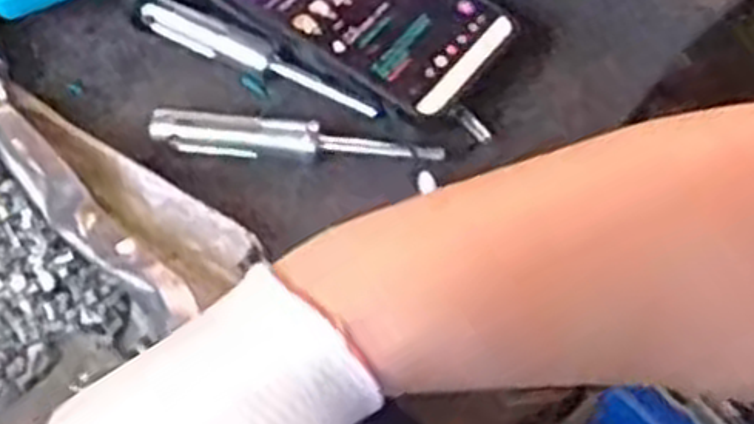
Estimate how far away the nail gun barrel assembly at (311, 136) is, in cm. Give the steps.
Edge pixels: (147, 129), (446, 155)
True size ≈ 13.4 cm
Size in pixels = √((446 - 147)² + (155 - 129)²) = 300 px
Focal length ≈ 1140 px
Depth = focal length × true size / size in pixels = 1140 × 13.4 / 300 = 50.9 cm
